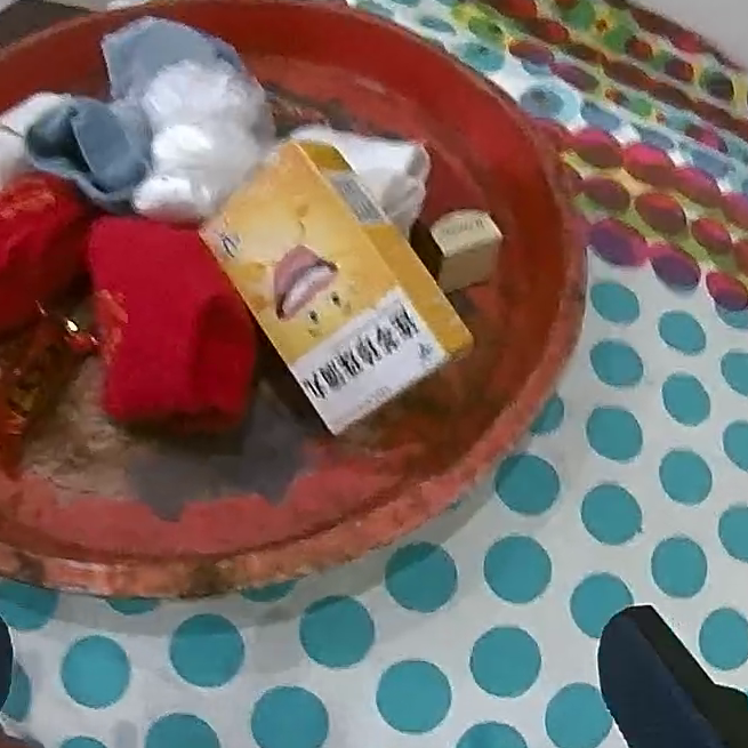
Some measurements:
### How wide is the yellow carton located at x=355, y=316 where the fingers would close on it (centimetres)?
I'd put it at 5.6 cm.

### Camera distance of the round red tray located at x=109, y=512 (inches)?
Maybe 9.5 in.

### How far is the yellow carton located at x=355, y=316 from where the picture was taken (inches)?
It's 8.8 in away.

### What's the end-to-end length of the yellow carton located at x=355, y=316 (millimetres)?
Looks like 85 mm.

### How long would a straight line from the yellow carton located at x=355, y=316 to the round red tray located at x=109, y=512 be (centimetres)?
It comes to 11.0 cm.

